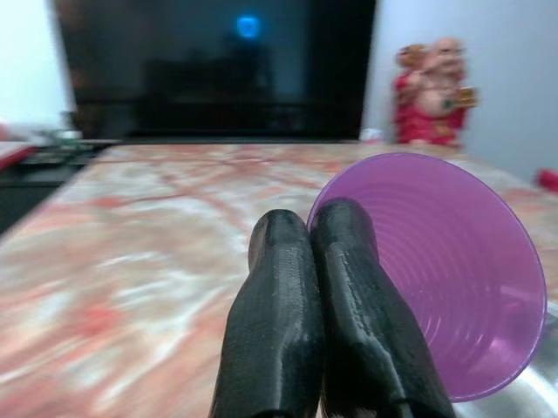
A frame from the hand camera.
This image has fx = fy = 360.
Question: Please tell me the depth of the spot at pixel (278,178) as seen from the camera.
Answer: ~25.9 inches

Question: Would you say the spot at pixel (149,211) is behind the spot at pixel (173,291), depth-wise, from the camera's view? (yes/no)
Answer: yes

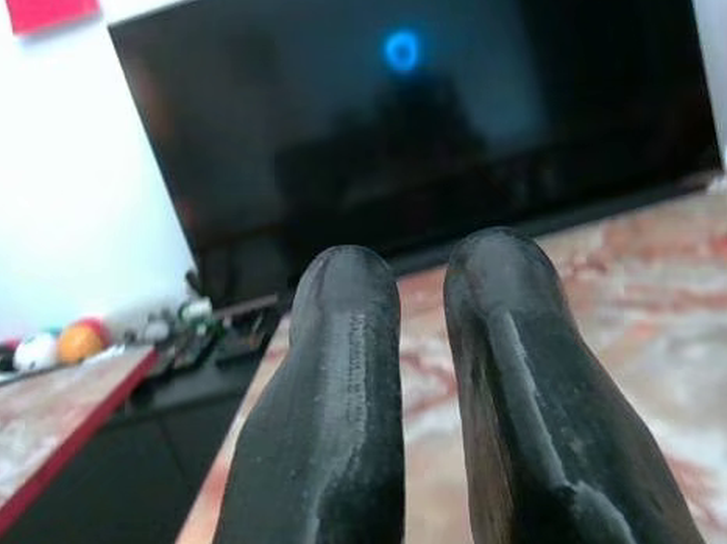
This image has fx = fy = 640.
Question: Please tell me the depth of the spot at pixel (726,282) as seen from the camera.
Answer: ~20.3 inches

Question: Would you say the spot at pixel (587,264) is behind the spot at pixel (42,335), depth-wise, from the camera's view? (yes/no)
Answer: no

